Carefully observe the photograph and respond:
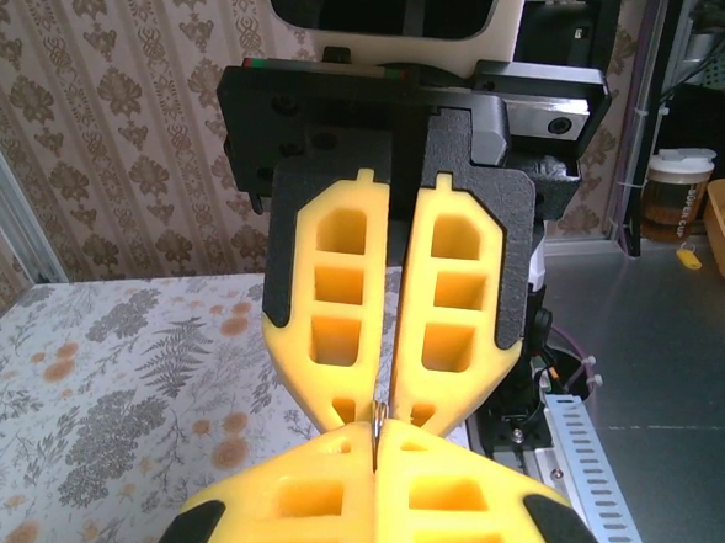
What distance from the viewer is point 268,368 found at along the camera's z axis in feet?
2.02

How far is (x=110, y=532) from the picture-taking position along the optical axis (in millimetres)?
454

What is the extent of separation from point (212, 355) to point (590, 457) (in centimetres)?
47.0

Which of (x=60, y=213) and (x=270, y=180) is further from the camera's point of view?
(x=60, y=213)

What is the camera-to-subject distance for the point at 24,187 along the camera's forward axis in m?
0.81

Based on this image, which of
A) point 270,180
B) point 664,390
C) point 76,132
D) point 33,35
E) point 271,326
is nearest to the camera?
point 271,326

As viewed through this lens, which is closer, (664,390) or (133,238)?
(664,390)

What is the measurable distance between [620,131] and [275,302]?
762 millimetres

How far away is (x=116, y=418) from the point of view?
1.873 feet

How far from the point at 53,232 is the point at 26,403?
0.37 metres

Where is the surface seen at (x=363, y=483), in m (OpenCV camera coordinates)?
(0.000, 0.030, 0.068)

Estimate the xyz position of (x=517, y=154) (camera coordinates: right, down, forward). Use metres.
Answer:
(0.044, -0.033, 0.135)

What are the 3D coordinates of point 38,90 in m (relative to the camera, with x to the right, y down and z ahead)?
(-0.487, -0.272, 0.713)

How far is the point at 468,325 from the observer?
0.333ft

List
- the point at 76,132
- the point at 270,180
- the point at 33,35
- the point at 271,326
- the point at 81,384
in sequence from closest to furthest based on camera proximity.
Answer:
the point at 271,326, the point at 270,180, the point at 81,384, the point at 33,35, the point at 76,132

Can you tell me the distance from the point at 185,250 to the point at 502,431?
2.056 feet

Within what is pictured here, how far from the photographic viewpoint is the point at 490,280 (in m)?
0.10

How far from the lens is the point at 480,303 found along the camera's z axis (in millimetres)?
104

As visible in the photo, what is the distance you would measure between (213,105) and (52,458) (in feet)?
1.66

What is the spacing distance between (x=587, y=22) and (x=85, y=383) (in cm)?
69.1

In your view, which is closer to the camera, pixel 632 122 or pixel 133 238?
pixel 632 122

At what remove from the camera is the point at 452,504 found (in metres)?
0.07

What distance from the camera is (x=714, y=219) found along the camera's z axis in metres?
0.69
